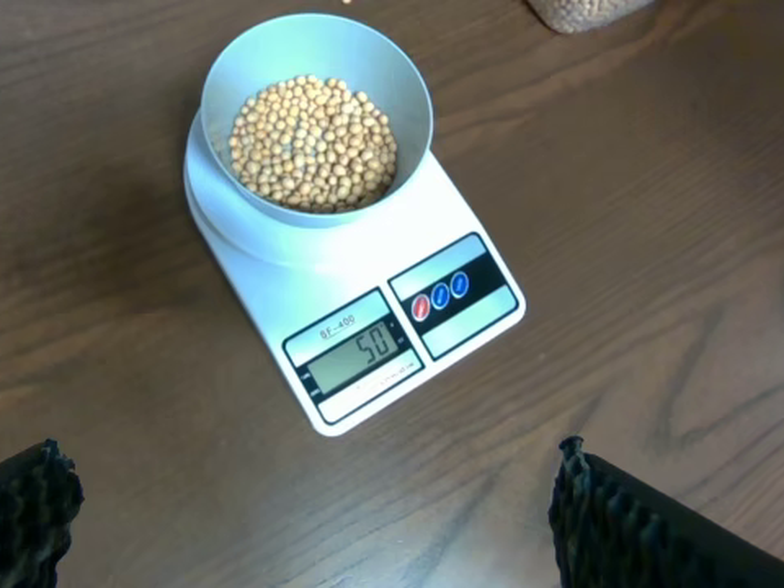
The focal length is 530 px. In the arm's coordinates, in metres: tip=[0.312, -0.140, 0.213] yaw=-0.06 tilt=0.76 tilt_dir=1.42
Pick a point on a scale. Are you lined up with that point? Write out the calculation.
Scale: at (456, 206)
Going straight down, the gripper lands at: (281, 466)
Offset right in the image ≈ 0.104 m
Offset up in the image ≈ 0.156 m
Image right, in the arm's axes = (cos(yaw), sin(yaw)) = (cos(-0.06), sin(-0.06)) = (0.998, -0.060)
Image up, in the arm's axes = (-sin(yaw), cos(yaw)) = (0.060, 0.998)
Move = offset right × image right + offset up × image up = 0.104 × (0.998, -0.060) + 0.156 × (0.060, 0.998) = (0.113, 0.149) m
Target = tip + move = (0.312, -0.140) + (0.113, 0.149) = (0.425, 0.009) m
Length of the move = √(0.113² + 0.149²) = 0.187 m
Lined up (within 0.02 m)? 0.187 ≥ 0.02, so no
